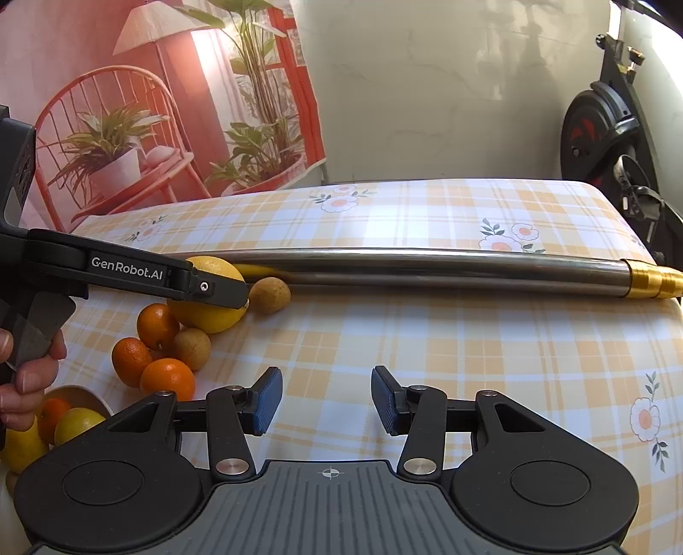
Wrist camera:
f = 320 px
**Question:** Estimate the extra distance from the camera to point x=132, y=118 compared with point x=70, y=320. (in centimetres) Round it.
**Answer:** 30 cm

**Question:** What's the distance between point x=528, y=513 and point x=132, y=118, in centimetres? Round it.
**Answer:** 89 cm

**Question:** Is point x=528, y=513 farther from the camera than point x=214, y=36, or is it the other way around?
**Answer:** point x=214, y=36

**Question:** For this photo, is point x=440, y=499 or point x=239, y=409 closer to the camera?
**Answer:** point x=440, y=499

